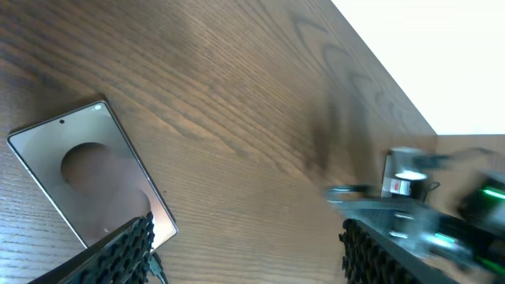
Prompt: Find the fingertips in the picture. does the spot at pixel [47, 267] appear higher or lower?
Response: Lower

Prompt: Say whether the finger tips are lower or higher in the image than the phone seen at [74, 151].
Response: Lower

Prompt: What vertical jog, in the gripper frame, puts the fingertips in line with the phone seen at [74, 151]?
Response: Down: 3.4 centimeters

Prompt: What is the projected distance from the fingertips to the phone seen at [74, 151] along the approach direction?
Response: 12.8 centimeters

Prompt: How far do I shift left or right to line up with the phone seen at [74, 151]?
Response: Left: 15.9 centimeters

